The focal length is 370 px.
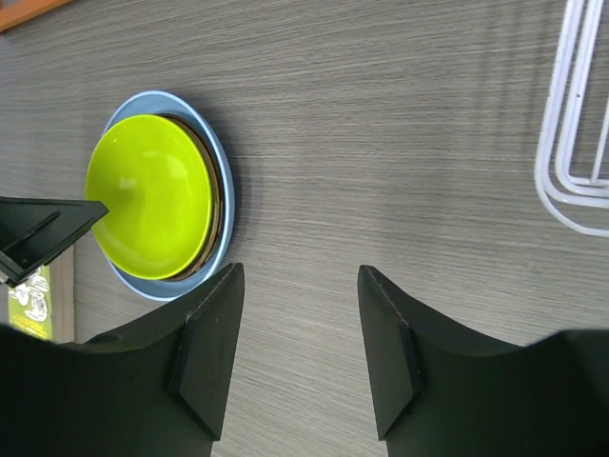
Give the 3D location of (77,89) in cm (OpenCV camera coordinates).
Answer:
(-27.8, -16.9, 44.9)

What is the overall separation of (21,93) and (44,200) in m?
0.335

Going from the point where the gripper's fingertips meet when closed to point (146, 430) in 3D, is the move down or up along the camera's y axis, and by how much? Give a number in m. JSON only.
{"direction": "down", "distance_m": 0.018}

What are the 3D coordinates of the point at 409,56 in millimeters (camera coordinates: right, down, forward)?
(71, -117, 252)

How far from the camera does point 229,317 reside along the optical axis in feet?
0.401

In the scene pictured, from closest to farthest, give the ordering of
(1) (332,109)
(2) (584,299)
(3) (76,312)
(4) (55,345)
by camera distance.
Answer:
(4) (55,345) → (2) (584,299) → (1) (332,109) → (3) (76,312)

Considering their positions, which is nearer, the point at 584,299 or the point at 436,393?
the point at 436,393

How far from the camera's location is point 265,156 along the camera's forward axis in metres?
0.318

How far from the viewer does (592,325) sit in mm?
213

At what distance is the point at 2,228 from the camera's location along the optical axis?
0.282 metres

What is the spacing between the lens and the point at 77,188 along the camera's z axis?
46.5 centimetres

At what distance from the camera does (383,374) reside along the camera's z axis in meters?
0.103

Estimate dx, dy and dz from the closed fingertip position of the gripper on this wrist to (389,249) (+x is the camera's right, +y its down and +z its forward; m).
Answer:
(0.063, -0.002, 0.121)

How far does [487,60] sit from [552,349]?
0.239m

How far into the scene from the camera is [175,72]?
14.32 inches

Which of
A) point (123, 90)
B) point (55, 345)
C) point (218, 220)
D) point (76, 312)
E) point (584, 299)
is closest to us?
point (55, 345)

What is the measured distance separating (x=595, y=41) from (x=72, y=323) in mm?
598

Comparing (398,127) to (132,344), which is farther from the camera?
(398,127)

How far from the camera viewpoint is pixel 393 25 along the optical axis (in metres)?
0.256

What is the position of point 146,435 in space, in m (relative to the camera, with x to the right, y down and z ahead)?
(-0.029, 0.037, 0.066)

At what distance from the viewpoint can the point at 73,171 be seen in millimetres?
467

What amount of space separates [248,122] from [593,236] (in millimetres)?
260

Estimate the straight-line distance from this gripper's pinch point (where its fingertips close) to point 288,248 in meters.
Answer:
0.165

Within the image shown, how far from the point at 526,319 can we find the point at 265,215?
20.8 centimetres

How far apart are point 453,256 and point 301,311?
0.431 ft

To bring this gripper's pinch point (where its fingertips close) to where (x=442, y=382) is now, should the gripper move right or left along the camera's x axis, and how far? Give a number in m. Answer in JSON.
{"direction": "right", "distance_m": 0.025}
